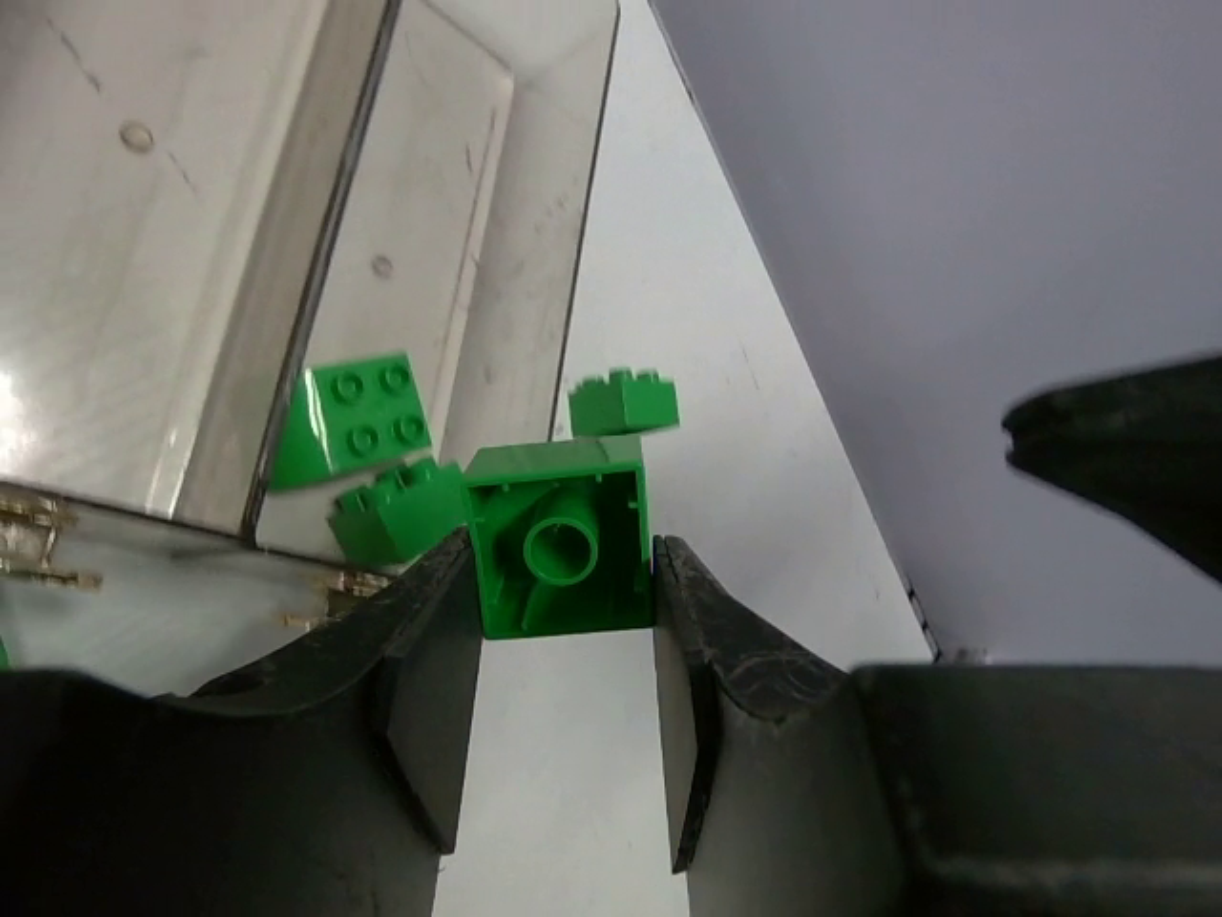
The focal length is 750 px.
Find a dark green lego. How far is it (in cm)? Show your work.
Position in the image: (354, 411)
Opposite edges: (324, 367), (352, 470)
Size in pixels = √((352 - 324)² + (470 - 367)²) = 107 px
Physical size ≈ 3.1 cm
Depth = focal length × physical size / size in pixels = 750 × 3.1 / 107 = 21.7 cm
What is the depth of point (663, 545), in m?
0.134
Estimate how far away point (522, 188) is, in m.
0.288
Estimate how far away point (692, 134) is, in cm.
39.6
